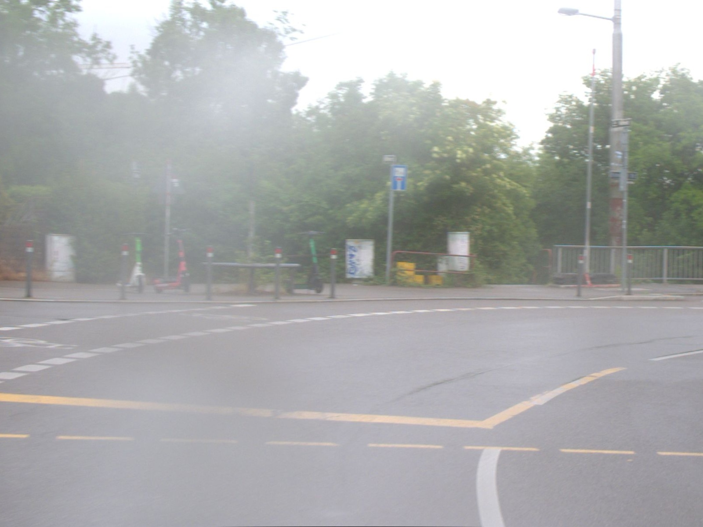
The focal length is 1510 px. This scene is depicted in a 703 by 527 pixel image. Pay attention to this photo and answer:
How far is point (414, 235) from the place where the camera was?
39900mm

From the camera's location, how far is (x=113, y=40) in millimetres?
55984

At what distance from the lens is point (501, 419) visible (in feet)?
42.2

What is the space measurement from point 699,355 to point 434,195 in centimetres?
1918

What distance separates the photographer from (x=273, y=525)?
25.9ft

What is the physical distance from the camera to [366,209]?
4038 centimetres

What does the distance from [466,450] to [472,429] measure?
1190 millimetres

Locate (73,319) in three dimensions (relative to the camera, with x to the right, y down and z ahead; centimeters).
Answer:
(-375, 76, 2027)

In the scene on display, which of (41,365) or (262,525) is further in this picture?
(41,365)

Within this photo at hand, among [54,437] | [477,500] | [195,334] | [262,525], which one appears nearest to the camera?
[262,525]

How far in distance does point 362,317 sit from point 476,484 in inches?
581

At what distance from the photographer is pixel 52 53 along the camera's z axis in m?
50.8

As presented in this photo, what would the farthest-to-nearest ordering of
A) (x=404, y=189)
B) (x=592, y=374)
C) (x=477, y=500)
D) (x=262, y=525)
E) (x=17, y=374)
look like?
1. (x=404, y=189)
2. (x=592, y=374)
3. (x=17, y=374)
4. (x=477, y=500)
5. (x=262, y=525)

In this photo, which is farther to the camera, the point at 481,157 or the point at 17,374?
the point at 481,157

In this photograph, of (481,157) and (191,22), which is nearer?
(481,157)

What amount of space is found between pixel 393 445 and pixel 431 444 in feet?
0.92

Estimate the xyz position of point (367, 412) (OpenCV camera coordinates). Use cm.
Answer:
(14, 127, 1292)

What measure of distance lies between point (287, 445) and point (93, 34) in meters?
46.4

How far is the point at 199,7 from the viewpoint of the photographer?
5723 cm

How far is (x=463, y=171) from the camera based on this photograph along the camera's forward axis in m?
39.3

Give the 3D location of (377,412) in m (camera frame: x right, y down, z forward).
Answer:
(0.22, 1.25, 12.76)

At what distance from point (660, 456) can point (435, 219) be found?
28.8 metres

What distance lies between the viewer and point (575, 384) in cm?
1609
